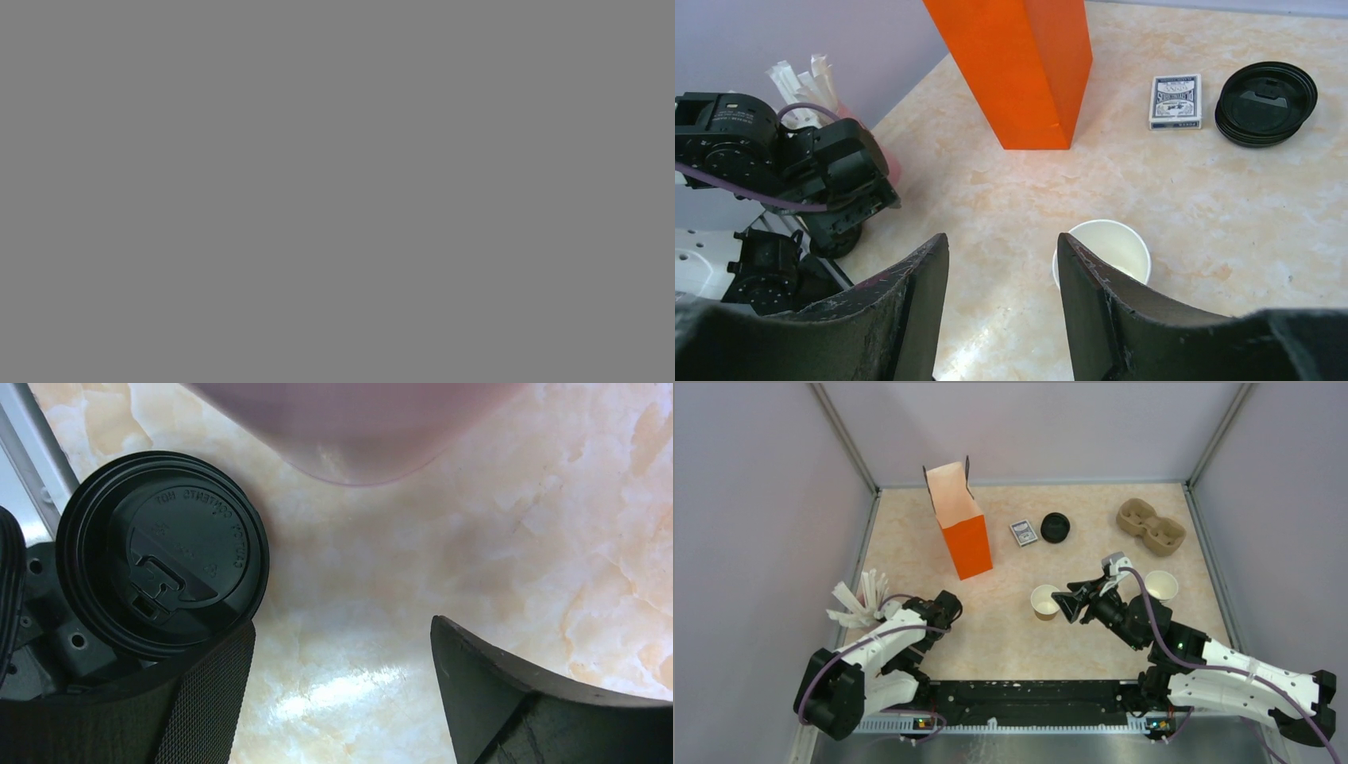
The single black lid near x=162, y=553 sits 90 millimetres from the gripper's fingertips.
